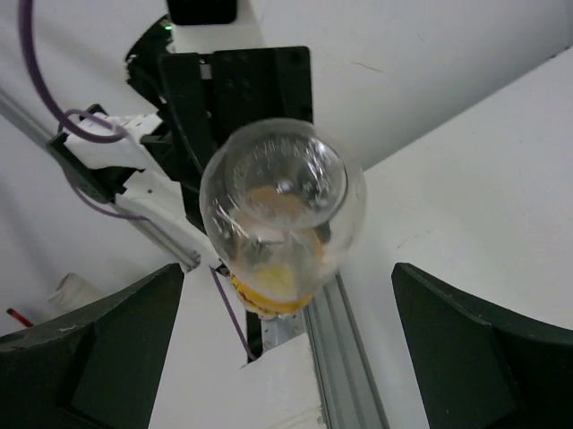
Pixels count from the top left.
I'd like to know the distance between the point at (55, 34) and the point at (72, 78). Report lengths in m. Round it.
about 0.08 m
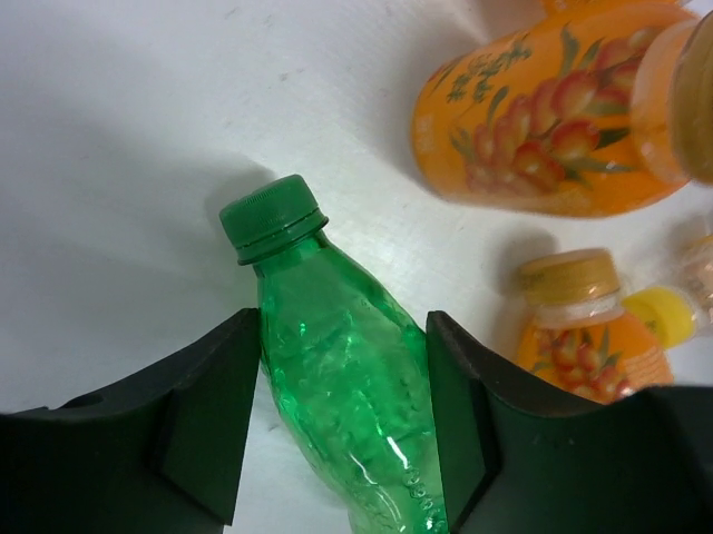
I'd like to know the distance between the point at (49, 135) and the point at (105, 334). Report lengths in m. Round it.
about 0.07 m
